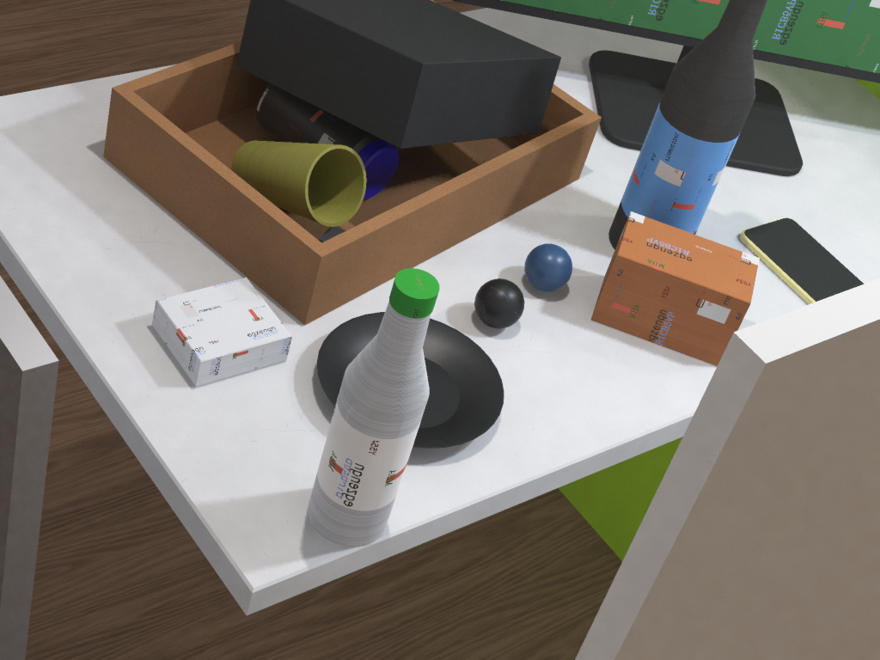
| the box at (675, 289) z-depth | 1.4 metres |
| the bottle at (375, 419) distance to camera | 1.1 metres |
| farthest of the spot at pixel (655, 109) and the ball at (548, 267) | the spot at pixel (655, 109) |
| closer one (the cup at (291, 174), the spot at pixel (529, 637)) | the cup at (291, 174) |
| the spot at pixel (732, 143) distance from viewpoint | 1.4 metres |
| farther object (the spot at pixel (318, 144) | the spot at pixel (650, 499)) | the spot at pixel (650, 499) |
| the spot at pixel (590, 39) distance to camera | 1.8 metres |
